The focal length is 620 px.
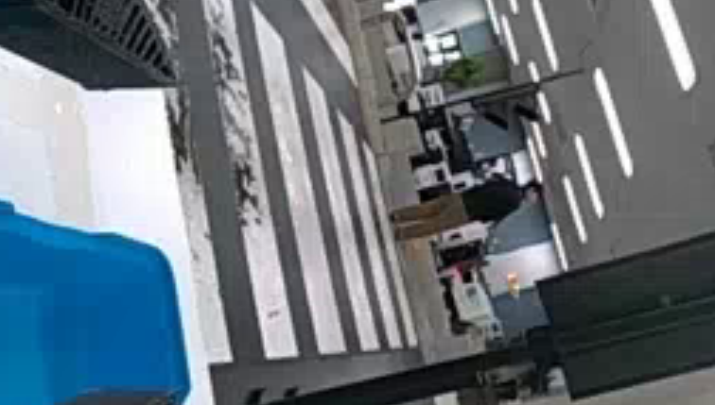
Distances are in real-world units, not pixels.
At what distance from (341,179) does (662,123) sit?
2.705 meters

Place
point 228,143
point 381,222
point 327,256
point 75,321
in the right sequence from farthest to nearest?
point 381,222 → point 327,256 → point 228,143 → point 75,321

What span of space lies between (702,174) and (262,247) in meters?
3.389

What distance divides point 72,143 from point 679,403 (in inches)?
87.04

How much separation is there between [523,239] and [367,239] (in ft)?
12.927

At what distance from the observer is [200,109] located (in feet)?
9.031

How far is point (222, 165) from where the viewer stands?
283.3 cm

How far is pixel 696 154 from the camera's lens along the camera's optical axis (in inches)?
175.67

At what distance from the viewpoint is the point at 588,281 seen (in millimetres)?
1662

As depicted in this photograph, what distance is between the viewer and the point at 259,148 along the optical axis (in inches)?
132.12

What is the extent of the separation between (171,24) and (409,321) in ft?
14.750

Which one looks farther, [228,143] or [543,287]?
[228,143]

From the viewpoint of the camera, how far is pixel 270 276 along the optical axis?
302.8 centimetres

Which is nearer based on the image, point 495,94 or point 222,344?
point 222,344

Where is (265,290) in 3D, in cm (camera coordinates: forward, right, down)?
(289.9, -42.7, 41.5)

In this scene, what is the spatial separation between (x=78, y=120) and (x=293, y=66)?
407.8 centimetres

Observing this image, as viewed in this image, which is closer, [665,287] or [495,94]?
[665,287]

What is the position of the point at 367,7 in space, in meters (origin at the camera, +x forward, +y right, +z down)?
(7.350, 0.129, -2.288)

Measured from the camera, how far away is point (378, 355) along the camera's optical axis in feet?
15.467

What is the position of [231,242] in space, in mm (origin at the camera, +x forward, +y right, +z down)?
(2698, -542, 175)

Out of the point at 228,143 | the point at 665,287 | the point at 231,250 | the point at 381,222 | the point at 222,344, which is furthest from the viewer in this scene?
the point at 381,222

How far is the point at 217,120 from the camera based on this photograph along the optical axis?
2903 mm

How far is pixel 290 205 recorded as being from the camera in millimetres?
3611
